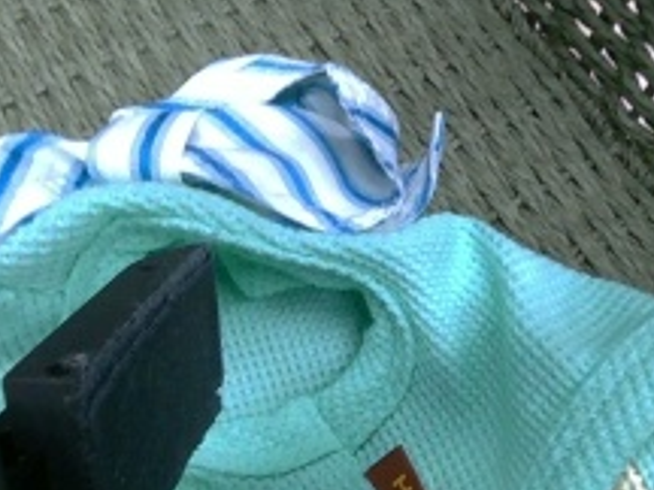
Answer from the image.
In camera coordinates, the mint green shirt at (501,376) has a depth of 5.4 inches.
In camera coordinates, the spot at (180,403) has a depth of 3.5 inches.
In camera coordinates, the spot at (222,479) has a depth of 6.1 inches.
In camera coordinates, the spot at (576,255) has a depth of 6.9 inches.
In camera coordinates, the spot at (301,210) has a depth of 6.0 inches.
